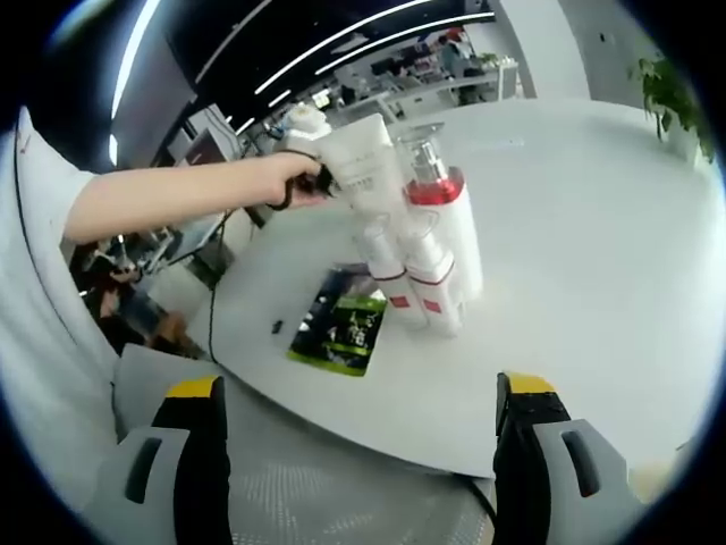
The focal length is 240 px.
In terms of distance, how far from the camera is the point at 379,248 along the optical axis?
6.55 inches

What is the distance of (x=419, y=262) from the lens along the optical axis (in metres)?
0.153

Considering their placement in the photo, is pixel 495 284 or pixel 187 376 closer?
pixel 495 284

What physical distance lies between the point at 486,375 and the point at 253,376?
0.284 metres

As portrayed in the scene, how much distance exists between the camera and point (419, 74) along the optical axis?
2987 millimetres

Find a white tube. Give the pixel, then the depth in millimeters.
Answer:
(363,166), 165 millimeters

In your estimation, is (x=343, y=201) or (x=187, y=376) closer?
(x=187, y=376)

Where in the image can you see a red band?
[436, 192]

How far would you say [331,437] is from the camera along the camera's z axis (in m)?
0.188

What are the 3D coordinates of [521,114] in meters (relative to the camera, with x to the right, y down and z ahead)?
(0.534, -0.525, 0.527)

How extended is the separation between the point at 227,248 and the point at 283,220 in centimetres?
126.5

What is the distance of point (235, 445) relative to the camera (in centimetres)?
21.4

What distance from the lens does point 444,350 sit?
8.00 inches

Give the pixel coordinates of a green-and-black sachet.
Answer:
(342,330)

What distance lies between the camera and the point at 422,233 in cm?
13.8

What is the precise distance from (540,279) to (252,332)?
15.94 inches

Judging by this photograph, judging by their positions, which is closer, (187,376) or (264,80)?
(187,376)

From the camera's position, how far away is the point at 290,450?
0.191m

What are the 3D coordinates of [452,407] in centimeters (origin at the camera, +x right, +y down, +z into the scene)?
(7.5, 10.8, 16.3)

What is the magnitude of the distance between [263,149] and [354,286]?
3799 millimetres
